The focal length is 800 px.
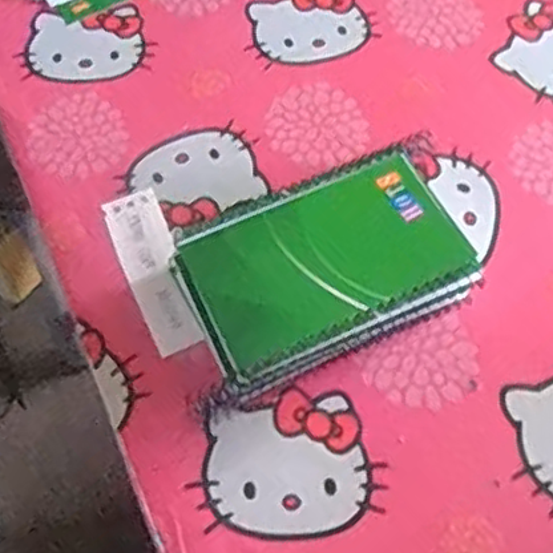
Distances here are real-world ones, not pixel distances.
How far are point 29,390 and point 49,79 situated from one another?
33.85 inches

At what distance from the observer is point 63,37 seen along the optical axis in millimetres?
542

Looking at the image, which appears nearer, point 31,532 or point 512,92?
point 512,92

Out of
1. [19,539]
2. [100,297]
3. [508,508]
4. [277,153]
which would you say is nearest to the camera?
[508,508]

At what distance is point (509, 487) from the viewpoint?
0.39 meters

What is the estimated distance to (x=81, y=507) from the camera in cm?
118.5

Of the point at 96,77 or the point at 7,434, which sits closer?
the point at 96,77

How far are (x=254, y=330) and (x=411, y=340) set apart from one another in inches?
3.67

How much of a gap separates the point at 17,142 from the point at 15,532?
0.83 m

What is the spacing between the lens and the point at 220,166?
0.49 m

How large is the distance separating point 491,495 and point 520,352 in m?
0.08

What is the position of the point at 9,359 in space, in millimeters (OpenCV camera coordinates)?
(-435, 135, 1305)

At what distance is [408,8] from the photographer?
0.55m

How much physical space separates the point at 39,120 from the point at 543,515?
36.8 cm

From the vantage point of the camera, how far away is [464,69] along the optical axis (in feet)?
1.72

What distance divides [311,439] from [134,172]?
19.6 cm

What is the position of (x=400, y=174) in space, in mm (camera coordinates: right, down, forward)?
(66, -54, 422)

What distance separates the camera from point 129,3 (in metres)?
0.56

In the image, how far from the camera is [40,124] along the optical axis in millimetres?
501

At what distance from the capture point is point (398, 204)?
0.41 m

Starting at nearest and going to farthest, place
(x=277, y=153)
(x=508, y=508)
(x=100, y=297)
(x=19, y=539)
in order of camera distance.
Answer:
(x=508, y=508)
(x=100, y=297)
(x=277, y=153)
(x=19, y=539)

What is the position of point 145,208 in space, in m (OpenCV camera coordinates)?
(-0.078, -0.041, 0.471)

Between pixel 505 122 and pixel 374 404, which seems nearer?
pixel 374 404
